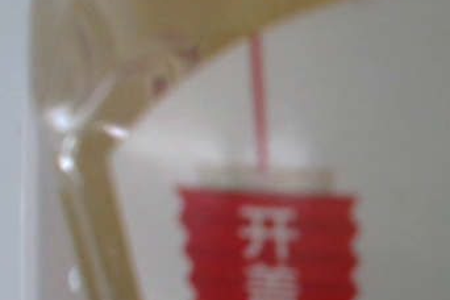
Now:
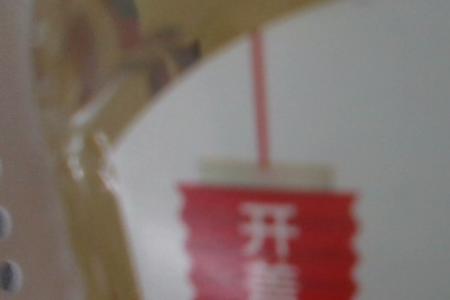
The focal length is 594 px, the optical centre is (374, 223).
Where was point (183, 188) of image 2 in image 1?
moved
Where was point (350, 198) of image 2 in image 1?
moved
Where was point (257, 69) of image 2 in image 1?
moved
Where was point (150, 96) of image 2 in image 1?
moved
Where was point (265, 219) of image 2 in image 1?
moved
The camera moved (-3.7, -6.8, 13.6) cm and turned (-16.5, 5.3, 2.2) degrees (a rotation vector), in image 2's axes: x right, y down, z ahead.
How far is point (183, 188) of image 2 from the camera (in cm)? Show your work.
In image 1: it moved, so can't triangulate
Depth by eye ≈ 7.5 cm
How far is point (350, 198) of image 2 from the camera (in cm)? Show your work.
In image 1: it moved, so can't triangulate
Depth by eye ≈ 7.2 cm
